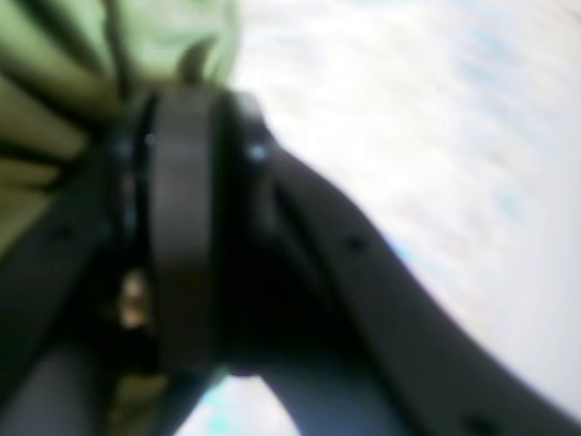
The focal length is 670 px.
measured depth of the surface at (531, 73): 43.7 cm.
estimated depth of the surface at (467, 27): 38.2 cm.
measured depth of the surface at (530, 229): 43.6 cm.
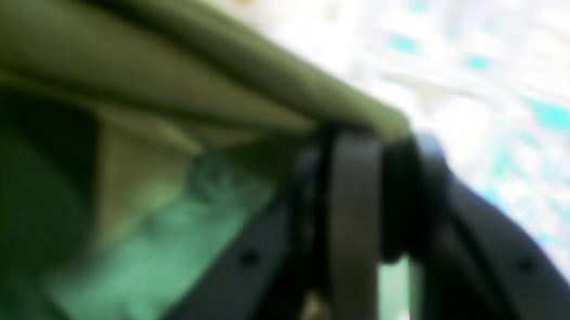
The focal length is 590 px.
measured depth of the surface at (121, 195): 15.5 cm.
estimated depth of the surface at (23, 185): 15.0 cm.
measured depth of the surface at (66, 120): 14.9 cm.
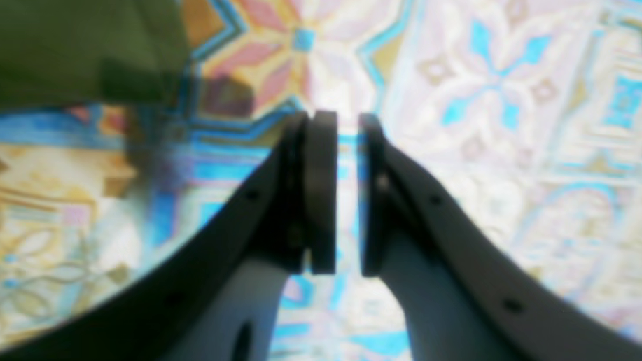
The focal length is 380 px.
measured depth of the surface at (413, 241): 7.8 cm.
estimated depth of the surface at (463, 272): 6.2 cm.
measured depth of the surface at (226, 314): 6.4 cm.
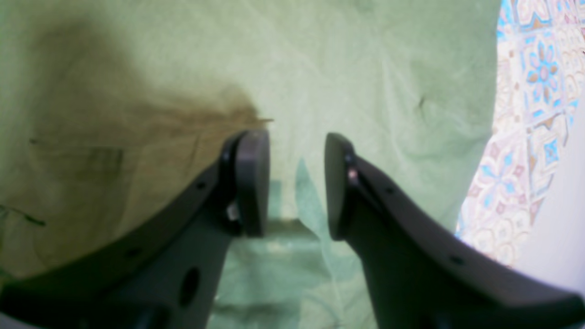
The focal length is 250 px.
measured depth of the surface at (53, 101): 14.3 cm.
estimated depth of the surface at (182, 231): 6.4 cm.
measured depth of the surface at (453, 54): 22.6 cm.
